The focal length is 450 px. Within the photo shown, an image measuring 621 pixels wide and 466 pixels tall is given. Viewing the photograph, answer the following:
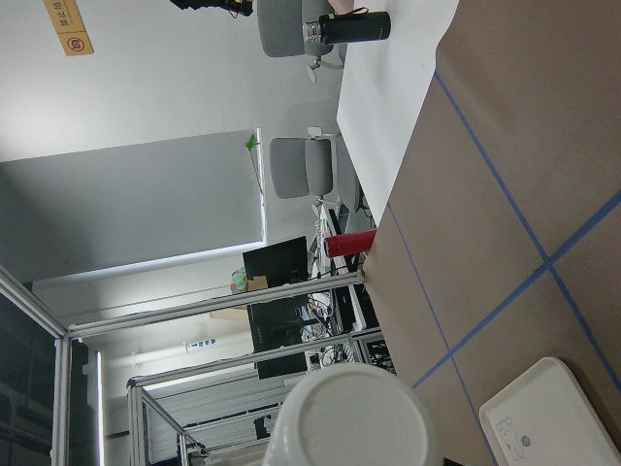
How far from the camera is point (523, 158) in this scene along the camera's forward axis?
615 mm

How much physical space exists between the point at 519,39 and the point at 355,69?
0.97 metres

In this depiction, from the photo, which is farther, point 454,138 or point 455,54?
point 454,138

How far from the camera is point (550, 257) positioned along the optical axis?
23.45 inches

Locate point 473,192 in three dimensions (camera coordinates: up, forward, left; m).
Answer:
(0.065, 0.751, -0.270)

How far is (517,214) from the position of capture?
0.65 metres

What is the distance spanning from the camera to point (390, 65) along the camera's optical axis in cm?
123.0

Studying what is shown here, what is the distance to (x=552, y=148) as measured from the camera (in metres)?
0.56

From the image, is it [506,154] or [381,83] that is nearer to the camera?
[506,154]

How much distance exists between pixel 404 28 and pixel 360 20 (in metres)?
0.12

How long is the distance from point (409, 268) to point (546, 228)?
49.1 centimetres

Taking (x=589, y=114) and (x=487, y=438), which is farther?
(x=487, y=438)

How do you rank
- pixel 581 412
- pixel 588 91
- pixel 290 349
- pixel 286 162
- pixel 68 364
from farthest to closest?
pixel 286 162, pixel 290 349, pixel 68 364, pixel 581 412, pixel 588 91

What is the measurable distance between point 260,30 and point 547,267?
230.2 centimetres

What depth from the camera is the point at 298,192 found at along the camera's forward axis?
3223 millimetres

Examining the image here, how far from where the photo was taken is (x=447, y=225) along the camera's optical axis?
2.798 ft

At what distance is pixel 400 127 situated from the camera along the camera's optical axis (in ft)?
4.05

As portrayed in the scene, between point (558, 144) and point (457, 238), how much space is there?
30.7cm

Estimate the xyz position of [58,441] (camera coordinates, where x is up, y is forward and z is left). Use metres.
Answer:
(-0.531, 1.130, 0.640)

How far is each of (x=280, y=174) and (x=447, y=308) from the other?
2343 mm

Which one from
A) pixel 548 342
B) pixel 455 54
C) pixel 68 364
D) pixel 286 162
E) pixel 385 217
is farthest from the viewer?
pixel 286 162

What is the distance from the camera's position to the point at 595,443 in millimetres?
567

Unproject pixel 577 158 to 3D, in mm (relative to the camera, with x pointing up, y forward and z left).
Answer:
(85, 522, -310)
